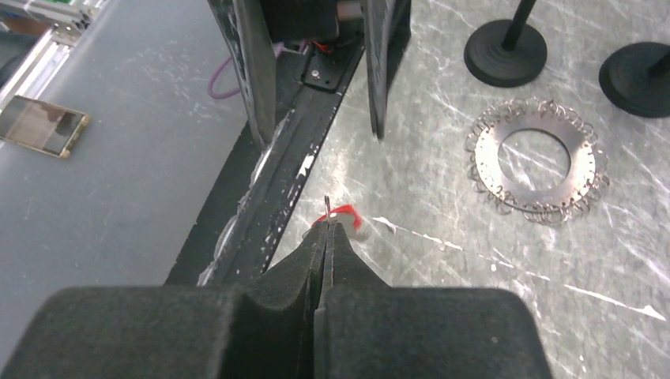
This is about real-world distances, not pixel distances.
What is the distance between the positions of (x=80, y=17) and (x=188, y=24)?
0.678ft

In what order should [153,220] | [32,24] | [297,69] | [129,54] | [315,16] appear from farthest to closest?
[32,24] → [129,54] → [297,69] → [153,220] → [315,16]

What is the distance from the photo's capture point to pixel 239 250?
0.443 metres

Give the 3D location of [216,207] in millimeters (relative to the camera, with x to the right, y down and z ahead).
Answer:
(-170, 26, 464)

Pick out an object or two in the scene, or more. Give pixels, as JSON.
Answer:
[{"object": "silver keyring", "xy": [487, 154]}]

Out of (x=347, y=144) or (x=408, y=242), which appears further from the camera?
(x=347, y=144)

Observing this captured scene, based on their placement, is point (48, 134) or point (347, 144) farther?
point (48, 134)

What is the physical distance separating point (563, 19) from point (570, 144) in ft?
0.676

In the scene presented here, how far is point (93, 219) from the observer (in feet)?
1.592

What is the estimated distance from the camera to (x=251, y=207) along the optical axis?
46.0 cm

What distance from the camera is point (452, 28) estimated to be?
519 mm

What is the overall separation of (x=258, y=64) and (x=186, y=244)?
37.1 cm

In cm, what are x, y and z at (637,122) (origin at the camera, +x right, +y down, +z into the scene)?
(37.9, -8.3, 43.4)

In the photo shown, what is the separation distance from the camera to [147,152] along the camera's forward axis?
510 mm

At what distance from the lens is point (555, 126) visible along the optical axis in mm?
444

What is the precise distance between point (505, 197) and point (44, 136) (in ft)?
2.254

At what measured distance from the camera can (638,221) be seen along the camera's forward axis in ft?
1.298

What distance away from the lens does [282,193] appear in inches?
18.21
